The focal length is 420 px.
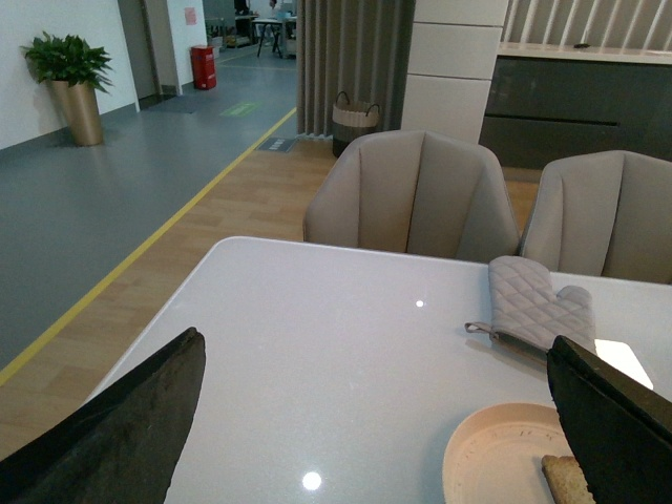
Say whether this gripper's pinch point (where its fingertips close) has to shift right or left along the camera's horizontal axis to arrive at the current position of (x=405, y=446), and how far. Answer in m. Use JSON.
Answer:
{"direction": "right", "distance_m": 0.069}

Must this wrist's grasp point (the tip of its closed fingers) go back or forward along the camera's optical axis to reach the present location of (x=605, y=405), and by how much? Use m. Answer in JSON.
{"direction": "back", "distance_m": 0.021}

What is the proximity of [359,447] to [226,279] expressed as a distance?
39.6 cm

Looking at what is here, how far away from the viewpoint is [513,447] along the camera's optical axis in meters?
0.45

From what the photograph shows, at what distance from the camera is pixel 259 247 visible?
0.85m

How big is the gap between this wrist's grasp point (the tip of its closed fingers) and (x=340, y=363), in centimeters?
48.2

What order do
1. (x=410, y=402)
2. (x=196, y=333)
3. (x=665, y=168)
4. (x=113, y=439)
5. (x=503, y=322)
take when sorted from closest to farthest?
(x=113, y=439) → (x=196, y=333) → (x=410, y=402) → (x=503, y=322) → (x=665, y=168)

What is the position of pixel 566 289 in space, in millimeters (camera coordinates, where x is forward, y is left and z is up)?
(682, -378, -52)

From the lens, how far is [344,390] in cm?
52.8

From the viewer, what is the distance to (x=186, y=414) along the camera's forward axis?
9.1 cm

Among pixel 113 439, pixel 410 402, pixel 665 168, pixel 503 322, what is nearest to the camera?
pixel 113 439

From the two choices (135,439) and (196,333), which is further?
(196,333)

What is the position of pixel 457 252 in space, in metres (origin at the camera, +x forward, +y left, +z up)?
(0.931, -0.271, 0.011)

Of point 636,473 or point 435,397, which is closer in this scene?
point 636,473

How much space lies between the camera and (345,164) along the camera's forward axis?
877mm

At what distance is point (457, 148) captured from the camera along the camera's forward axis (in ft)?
2.87

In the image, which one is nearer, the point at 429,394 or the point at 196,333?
the point at 196,333

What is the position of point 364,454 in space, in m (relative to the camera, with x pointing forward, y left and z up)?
(0.449, -0.032, -0.212)

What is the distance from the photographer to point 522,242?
0.85 m

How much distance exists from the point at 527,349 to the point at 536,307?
8.6 cm

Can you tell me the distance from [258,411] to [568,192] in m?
0.75

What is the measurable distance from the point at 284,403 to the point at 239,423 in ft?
0.18

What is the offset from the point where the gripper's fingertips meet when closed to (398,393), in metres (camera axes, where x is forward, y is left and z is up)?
(0.422, -0.070, -0.148)

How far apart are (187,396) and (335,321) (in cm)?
56.1

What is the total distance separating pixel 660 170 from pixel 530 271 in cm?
39.4

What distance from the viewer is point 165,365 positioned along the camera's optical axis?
0.271ft

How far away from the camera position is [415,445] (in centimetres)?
45.9
